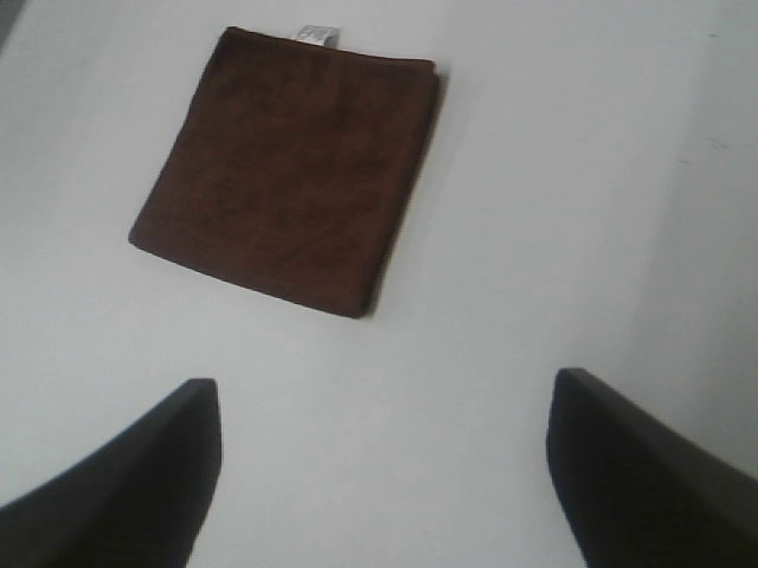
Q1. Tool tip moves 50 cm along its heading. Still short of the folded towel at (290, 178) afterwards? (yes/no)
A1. no

